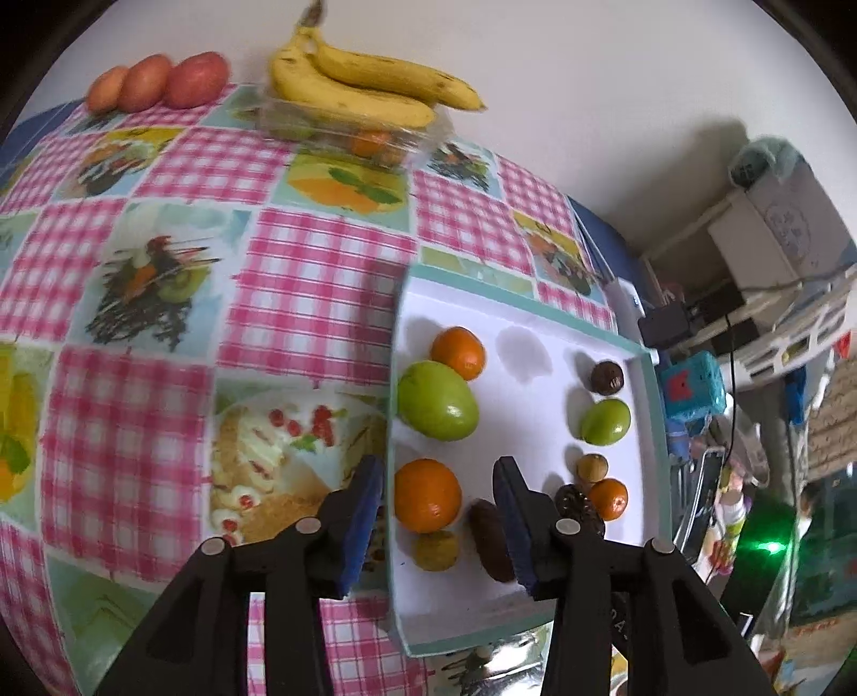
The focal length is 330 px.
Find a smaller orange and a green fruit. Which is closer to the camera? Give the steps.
Smaller orange: at (458, 354), depth: about 19.2 cm
Green fruit: at (437, 400), depth: about 16.7 cm
Compare the depths: 16.7 < 19.2
Answer: green fruit
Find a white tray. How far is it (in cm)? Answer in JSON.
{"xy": [651, 429], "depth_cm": 29.7}
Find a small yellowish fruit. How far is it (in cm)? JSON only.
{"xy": [437, 550], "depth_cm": 15.6}
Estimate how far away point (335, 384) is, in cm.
18.4
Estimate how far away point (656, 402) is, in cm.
29.8
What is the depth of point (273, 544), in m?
0.07
